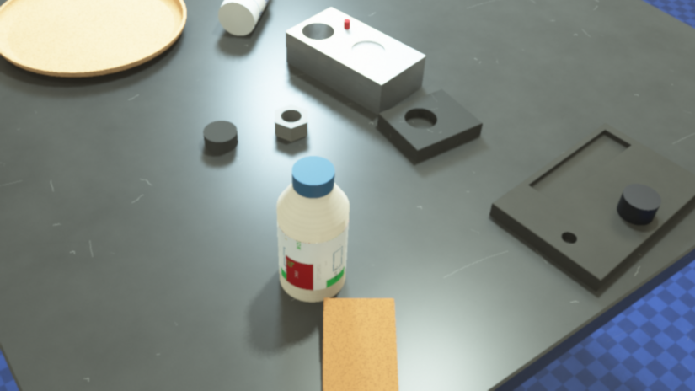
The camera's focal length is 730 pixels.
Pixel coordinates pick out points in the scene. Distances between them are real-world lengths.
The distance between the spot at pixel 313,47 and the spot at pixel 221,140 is 14.9 centimeters.
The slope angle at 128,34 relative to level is 0 deg.
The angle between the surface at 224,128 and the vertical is 90 deg.
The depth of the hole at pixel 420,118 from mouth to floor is 1.2 centimeters.
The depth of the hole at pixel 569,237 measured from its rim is 0.9 centimeters.
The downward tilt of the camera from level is 45 deg.
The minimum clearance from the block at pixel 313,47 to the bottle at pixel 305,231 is 19.0 centimeters.
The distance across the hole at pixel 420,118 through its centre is 3.2 centimeters.
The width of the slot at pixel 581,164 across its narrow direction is 3.0 centimeters.
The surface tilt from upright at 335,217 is 31 deg.
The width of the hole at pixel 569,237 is 1.3 centimeters.
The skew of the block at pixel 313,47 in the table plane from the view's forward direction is 50 deg.
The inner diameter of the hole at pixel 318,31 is 3.6 centimeters.
